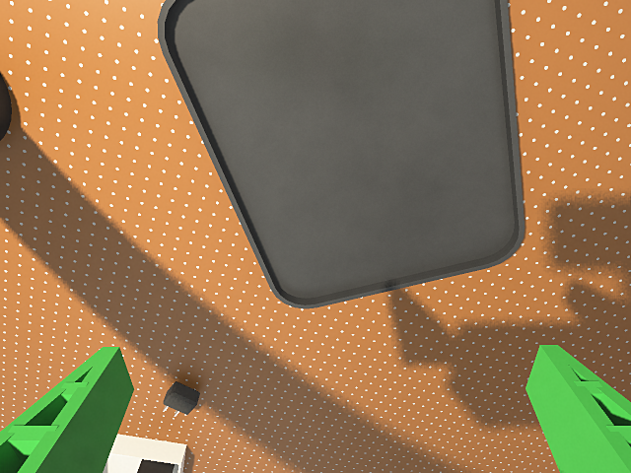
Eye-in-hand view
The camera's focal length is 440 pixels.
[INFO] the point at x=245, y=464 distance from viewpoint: 51.5 centimeters
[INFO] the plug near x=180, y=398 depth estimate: 43.0 centimeters
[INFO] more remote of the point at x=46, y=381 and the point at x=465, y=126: the point at x=46, y=381
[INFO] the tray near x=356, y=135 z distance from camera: 30.5 centimeters
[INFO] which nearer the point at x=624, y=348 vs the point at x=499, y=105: the point at x=499, y=105
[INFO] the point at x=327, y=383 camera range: 44.1 centimeters
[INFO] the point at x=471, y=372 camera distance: 43.0 centimeters
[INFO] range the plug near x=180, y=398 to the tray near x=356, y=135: 30.7 centimeters
